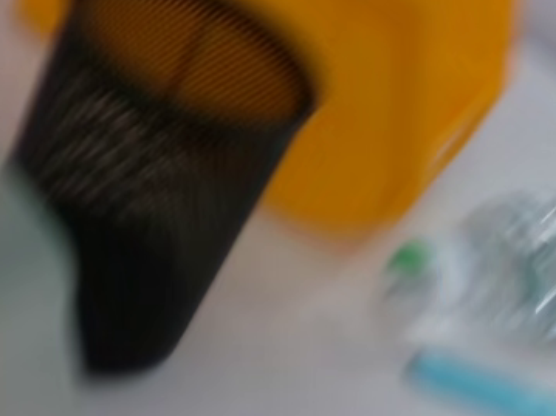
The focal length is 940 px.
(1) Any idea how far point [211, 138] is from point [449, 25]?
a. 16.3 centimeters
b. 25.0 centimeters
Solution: b
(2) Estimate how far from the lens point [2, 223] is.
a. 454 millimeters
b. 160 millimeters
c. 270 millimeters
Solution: c
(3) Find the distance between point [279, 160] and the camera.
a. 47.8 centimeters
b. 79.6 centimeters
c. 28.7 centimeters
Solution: c
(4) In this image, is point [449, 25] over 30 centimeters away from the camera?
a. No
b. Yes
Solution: b
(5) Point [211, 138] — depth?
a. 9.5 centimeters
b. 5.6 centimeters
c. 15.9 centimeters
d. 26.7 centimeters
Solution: d
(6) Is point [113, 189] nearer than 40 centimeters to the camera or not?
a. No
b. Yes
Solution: b
